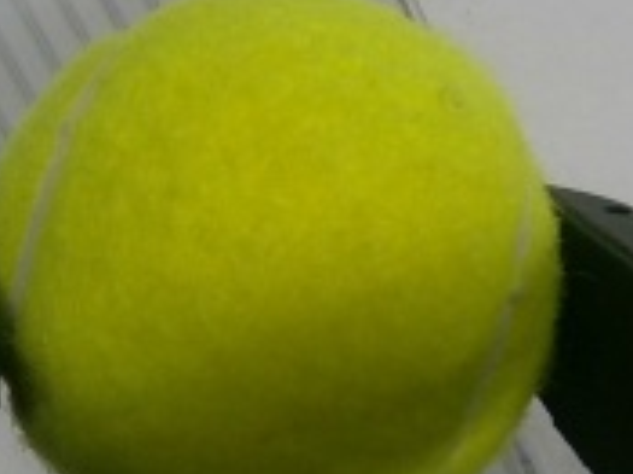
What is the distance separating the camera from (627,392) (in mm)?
87

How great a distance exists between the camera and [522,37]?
22.6 centimetres

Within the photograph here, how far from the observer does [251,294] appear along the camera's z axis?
6.5cm

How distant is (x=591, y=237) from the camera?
93 millimetres

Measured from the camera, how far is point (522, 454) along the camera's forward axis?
0.800 ft

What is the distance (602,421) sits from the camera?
0.091 meters

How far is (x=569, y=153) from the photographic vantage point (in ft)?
0.762

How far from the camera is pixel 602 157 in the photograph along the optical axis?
234mm
